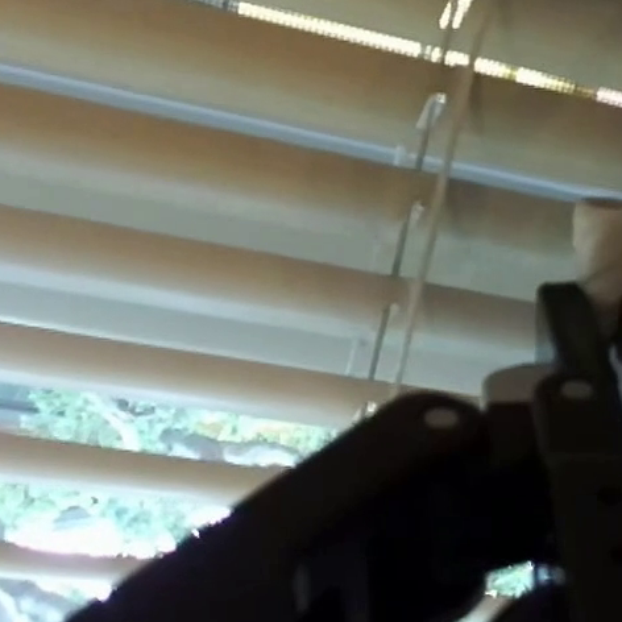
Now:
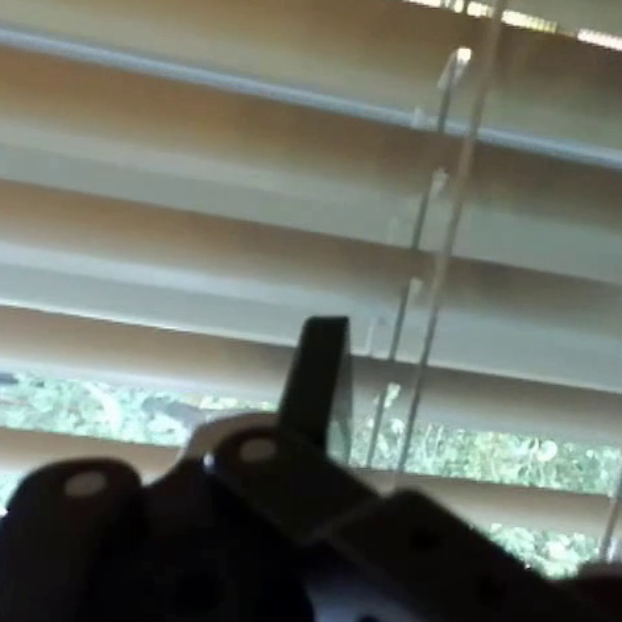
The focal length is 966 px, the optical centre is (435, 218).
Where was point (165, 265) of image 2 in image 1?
[164, 288]
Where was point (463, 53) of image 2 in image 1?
[439, 97]
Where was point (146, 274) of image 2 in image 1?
[147, 296]
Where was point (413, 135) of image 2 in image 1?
[394, 171]
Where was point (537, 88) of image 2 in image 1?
[509, 131]
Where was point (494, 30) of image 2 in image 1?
[467, 77]
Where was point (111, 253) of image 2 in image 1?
[115, 276]
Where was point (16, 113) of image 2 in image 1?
[31, 148]
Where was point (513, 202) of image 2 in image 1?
[487, 235]
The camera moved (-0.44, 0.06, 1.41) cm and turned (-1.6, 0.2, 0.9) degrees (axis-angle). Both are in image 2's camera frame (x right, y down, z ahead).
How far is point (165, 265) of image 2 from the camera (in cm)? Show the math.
Same point in image 1: (164, 288)
Lens distortion: small
Without the rotation = (164, 288) rotated by (1.6, -0.2, -0.9) degrees = (162, 265)
Shift in x = 162 − 165 = -3 px, too small to triangulate
Estimated depth ≈ 16.3 cm
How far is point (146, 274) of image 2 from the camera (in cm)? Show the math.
Same point in image 1: (147, 296)
Lens distortion: small
Without the rotation = (147, 296) rotated by (1.6, -0.2, -0.9) degrees = (145, 274)
Shift in x = 145 − 146 = -1 px, too small to triangulate
Estimated depth ≈ 16.4 cm
